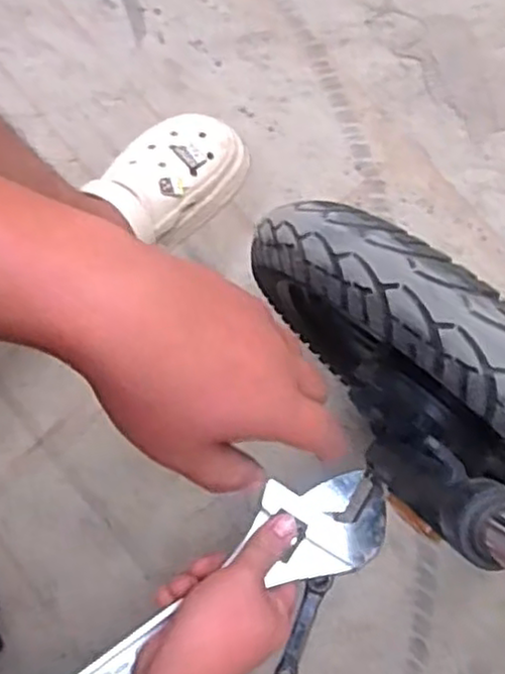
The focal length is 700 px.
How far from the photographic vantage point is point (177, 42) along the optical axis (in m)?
0.865

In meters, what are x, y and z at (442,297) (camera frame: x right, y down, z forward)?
(0.105, -0.022, 0.375)

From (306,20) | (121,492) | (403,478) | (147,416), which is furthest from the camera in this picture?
(306,20)

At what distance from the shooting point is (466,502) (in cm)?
35.1

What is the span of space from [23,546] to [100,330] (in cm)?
58.5

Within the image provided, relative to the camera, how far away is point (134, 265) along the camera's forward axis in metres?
0.286

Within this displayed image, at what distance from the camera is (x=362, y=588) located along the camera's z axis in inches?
28.40

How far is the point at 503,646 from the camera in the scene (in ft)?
2.226

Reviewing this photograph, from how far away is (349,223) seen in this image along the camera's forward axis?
42.3 cm

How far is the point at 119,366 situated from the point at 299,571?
294mm

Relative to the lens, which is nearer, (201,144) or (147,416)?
(147,416)

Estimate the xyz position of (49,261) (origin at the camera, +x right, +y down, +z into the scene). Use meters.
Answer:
(-0.073, -0.028, 0.270)

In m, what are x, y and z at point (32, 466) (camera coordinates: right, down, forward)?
(-0.231, 0.139, 0.791)

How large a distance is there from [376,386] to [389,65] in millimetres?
457

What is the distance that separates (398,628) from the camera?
2.327 ft

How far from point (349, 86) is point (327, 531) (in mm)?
543

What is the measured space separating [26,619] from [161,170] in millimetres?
495

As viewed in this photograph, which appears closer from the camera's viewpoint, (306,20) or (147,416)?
(147,416)

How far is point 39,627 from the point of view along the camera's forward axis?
0.774 m

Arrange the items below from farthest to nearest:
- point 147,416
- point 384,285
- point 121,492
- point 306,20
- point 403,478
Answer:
point 306,20 > point 121,492 > point 403,478 > point 384,285 > point 147,416

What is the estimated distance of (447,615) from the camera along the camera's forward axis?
0.700 m

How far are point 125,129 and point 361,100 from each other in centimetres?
28.4

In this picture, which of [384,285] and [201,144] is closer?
[384,285]
